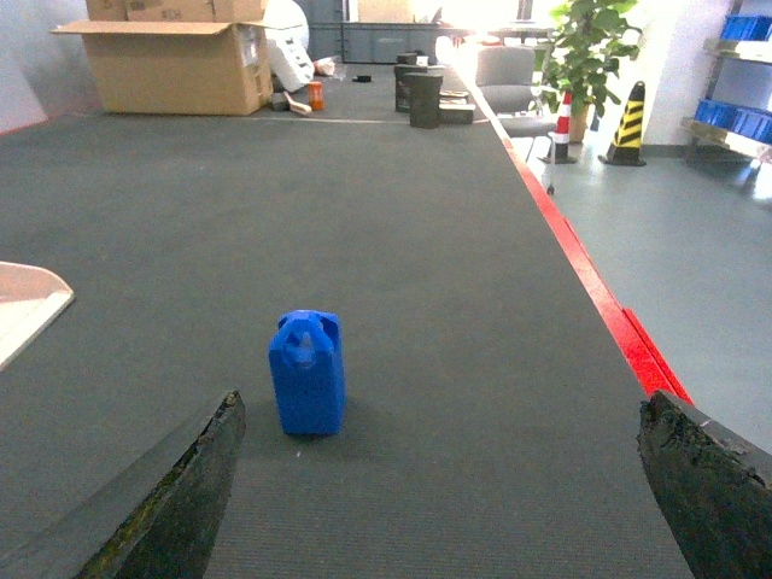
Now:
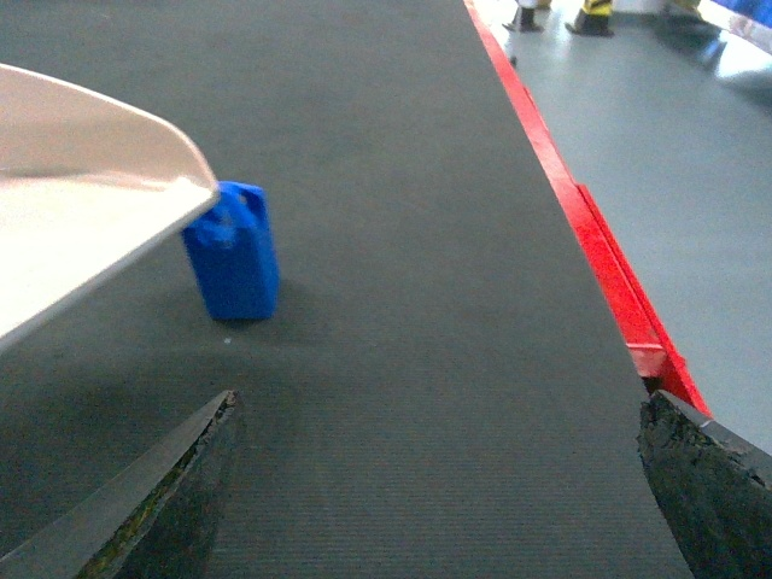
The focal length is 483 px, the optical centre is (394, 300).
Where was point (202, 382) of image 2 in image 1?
[274, 494]
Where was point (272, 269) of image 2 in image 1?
[341, 388]
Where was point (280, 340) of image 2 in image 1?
[346, 455]
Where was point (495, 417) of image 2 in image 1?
[557, 541]
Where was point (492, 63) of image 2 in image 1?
[533, 198]
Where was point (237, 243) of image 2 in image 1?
[315, 364]
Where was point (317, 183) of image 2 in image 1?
[379, 308]
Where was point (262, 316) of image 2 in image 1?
[330, 431]
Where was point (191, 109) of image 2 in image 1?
[268, 242]
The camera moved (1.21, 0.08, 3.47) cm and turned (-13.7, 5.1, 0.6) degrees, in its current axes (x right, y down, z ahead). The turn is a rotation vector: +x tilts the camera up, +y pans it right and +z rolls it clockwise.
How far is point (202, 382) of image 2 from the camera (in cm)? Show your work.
Same point in image 1: (274, 494)
Lens distortion: small
With the camera's turn undone = (274, 494) rotated by (13.7, -5.1, -0.6) degrees = (238, 374)
Shift in x = 238 - 202 = 36 px
Pixels from centre = 238 - 394 = -156 px
Depth = (focal length × move right - pixels from centre × move ahead) / shift = (483 × 1.21 - (-156) × 3.47) / 36 = (584.43 - (-541.32)) / 36 = 1125.75 / 36 = 31.3 cm
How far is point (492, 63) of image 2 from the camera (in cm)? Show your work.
Same point in image 1: (533, 198)
Lens distortion: small
With the camera's turn undone = (533, 198) rotated by (13.7, -5.1, -0.6) degrees = (495, 71)
Shift in y = 71 - 63 = 8 px, too small to triangulate
Depth ≈ 77.5 cm
